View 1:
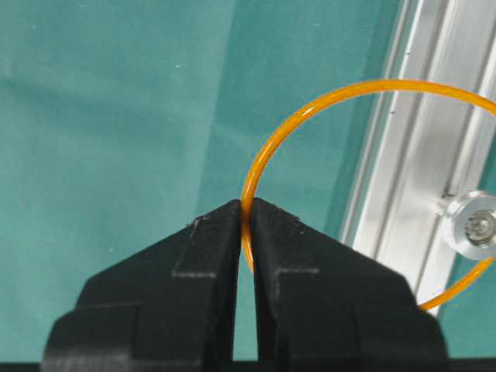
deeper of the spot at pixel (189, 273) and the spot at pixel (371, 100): spot at pixel (371, 100)
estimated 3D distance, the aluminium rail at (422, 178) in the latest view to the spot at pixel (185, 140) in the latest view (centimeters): 13.3
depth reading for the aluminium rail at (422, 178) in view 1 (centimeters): 27.3
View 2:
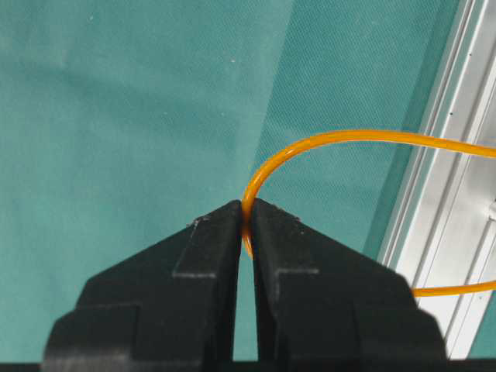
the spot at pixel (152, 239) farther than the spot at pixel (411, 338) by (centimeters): 22.7
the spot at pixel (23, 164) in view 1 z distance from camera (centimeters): 28.1
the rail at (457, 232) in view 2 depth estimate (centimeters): 27.6
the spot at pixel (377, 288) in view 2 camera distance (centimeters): 8.3
